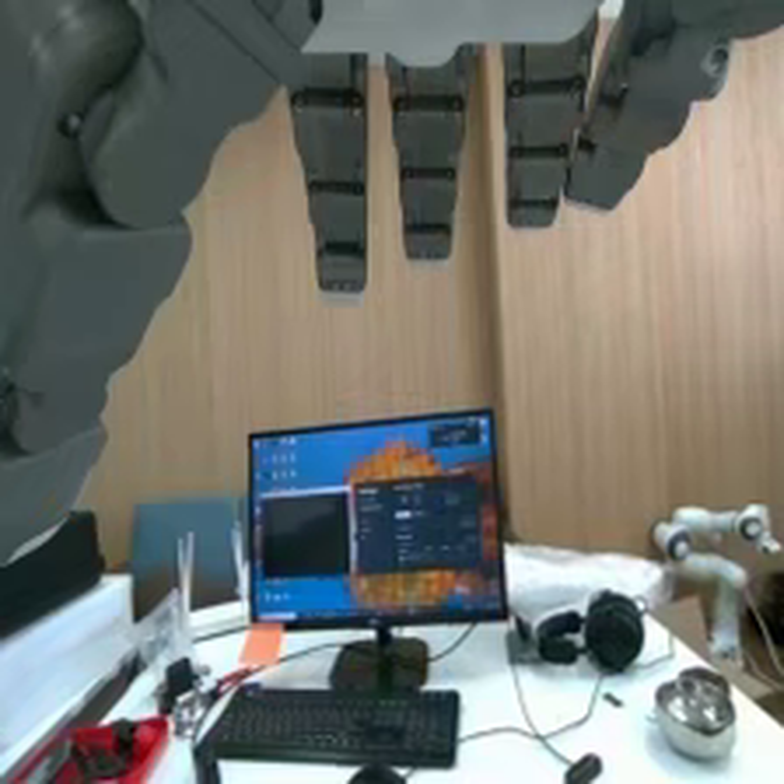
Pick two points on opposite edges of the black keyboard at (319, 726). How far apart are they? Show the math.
True span ~ 43.5 cm
Opposite edges: (219, 723), (457, 731)
Span in the image = sqrt((457 - 219)**2 + (731 - 723)**2) = 238 px
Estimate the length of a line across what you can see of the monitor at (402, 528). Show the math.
True span ~ 53.7 cm
Opposite edges: (251, 538), (499, 522)
Span in the image = sqrt((499 - 251)**2 + (538 - 522)**2) = 249 px
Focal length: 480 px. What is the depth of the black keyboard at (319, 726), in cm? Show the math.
Depth = focal length * true span / span in the image = 480 * 43.5 / 238 = 87.7 cm
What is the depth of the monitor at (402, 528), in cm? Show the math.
Depth = focal length * true span / span in the image = 480 * 53.7 / 249 = 103.5 cm
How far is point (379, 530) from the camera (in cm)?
102.0
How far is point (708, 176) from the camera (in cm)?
268.7
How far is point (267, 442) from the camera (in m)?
1.080
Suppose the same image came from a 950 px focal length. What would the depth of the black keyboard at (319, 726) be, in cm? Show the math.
Depth = focal length * true span / span in the image = 950 * 43.5 / 238 = 173.6 cm
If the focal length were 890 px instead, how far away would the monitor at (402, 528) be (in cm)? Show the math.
Depth = focal length * true span / span in the image = 890 * 53.7 / 249 = 191.9 cm
